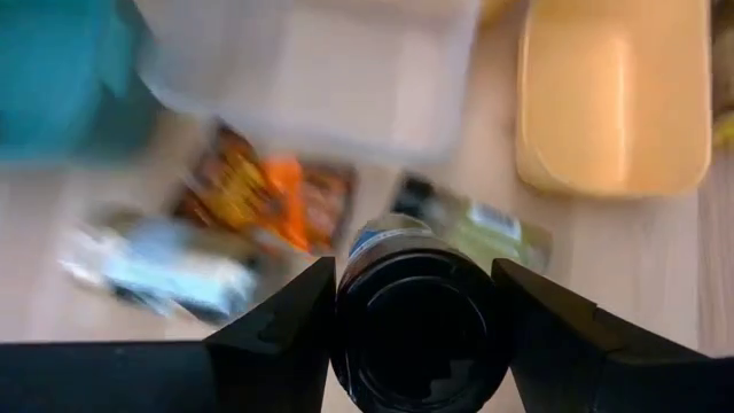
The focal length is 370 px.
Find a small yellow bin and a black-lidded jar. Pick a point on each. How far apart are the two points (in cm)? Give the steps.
Small yellow bin: at (615, 80), depth: about 28.5 cm
Black-lidded jar: at (421, 349), depth: about 8.3 cm
Gap across the image: about 22.2 cm
Depth gap = 28.5 - 8.3 = 20.2 cm
Straight-line distance = sqrt(gap across the image^2 + depth gap^2) = sqrt(22.2^2 + 20.2^2) = 30.0 cm
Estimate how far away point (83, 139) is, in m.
0.21
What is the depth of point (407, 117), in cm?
28.3
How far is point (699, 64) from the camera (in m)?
0.23
